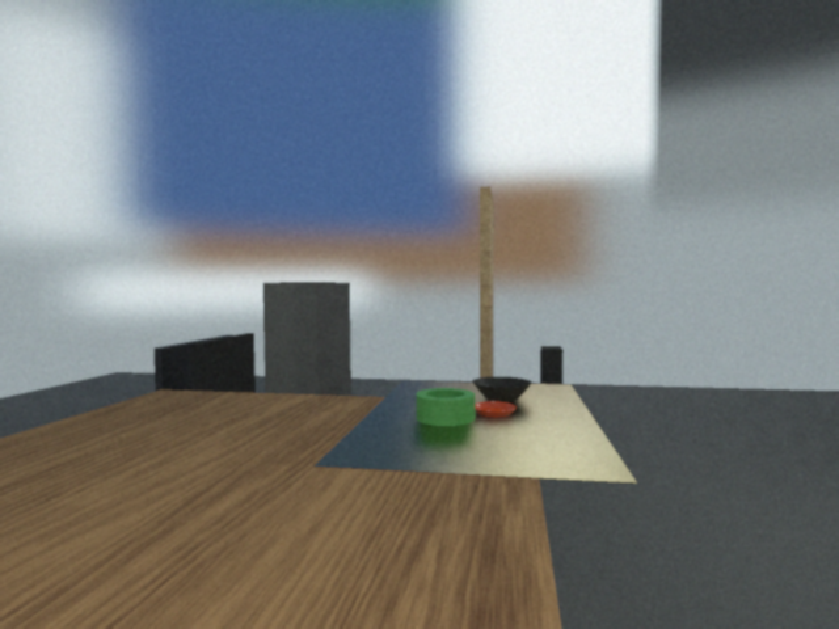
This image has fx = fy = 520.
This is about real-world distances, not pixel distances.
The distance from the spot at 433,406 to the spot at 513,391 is 24cm.
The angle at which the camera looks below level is 3 deg.
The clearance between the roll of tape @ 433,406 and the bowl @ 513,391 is 10cm.
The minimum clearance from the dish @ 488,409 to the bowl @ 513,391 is 4cm.
